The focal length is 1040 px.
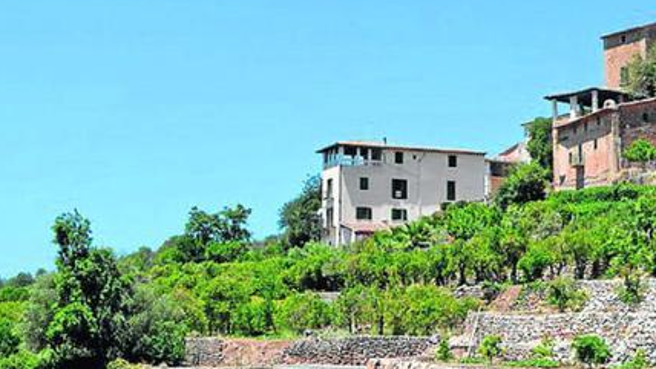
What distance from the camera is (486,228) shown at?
179 feet

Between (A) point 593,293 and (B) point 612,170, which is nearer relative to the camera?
(A) point 593,293

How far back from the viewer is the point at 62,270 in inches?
1655

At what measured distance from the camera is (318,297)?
47.1 metres

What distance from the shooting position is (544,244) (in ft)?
137

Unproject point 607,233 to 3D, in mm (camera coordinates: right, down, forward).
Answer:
(11145, 1958, 40942)

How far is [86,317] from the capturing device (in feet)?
132

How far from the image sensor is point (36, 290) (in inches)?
1719

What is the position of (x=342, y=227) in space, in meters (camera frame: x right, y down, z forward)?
(1.11, 3.21, 77.58)

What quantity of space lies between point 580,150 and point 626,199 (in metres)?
18.7

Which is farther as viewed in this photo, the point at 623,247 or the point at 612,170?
the point at 612,170

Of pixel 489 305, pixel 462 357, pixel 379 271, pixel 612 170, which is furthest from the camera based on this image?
pixel 612 170

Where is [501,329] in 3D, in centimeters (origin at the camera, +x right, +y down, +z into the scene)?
(568, 476, 3370)

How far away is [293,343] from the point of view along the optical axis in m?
40.4

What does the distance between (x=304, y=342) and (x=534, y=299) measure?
29.5ft

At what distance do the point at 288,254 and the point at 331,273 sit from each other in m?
16.3

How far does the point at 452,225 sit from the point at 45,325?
2601 cm

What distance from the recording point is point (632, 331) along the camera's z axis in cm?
2902

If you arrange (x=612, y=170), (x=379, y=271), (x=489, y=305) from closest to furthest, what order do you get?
(x=489, y=305), (x=379, y=271), (x=612, y=170)

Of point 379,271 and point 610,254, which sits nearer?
point 610,254

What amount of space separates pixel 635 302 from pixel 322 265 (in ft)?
81.3

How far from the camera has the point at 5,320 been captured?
184 feet

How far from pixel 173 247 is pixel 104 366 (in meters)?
39.4
